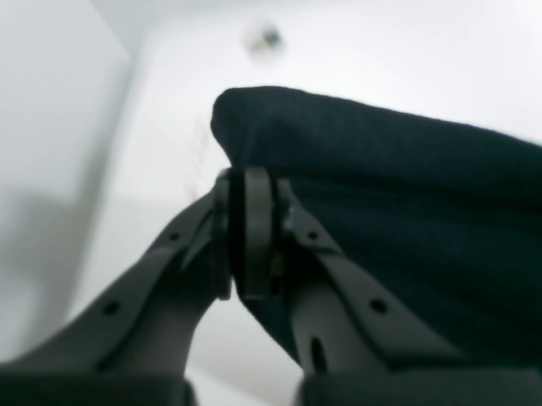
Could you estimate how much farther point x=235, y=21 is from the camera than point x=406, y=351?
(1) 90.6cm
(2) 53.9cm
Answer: 2
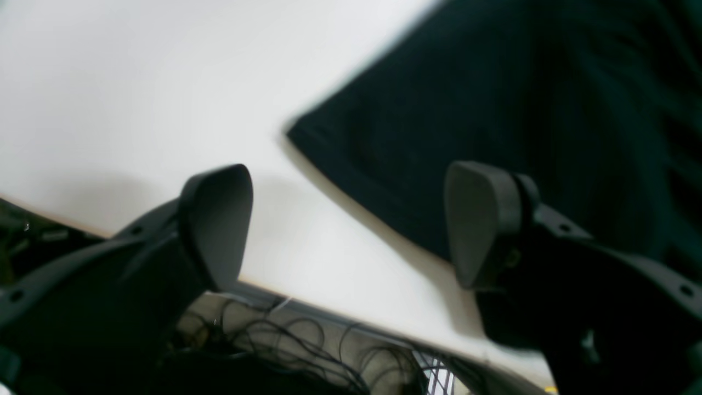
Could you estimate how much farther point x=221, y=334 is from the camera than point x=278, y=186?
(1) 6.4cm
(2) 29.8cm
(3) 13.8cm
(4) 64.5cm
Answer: 4
